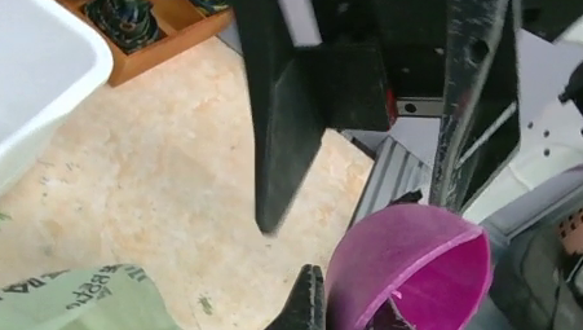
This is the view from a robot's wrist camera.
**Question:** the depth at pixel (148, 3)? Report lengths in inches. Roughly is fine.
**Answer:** about 28in

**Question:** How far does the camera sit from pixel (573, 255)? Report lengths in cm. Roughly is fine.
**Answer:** about 90cm

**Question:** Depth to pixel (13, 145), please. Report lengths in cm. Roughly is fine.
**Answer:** about 42cm

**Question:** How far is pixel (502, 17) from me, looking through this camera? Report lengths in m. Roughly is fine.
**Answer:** about 0.21m

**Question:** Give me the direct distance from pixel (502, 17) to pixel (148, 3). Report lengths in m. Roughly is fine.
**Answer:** about 0.58m

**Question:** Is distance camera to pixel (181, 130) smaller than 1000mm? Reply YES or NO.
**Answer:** YES

